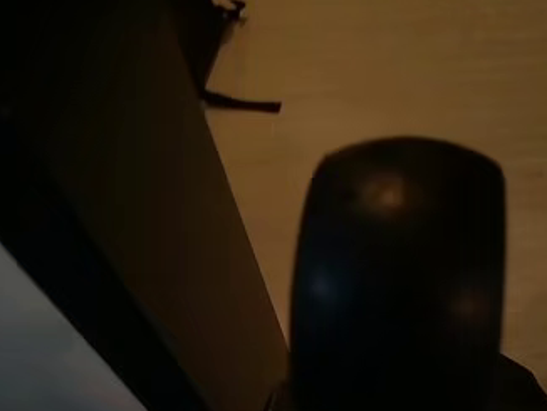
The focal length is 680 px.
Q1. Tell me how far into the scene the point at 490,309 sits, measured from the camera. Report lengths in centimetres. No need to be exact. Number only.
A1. 7

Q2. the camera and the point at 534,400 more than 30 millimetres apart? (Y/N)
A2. Y.

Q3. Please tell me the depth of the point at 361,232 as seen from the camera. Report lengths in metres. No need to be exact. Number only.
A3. 0.07

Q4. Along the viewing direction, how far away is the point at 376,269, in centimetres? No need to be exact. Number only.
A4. 6

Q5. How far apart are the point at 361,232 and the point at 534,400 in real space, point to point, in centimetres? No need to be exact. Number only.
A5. 3

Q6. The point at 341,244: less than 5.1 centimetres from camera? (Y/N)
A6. N.

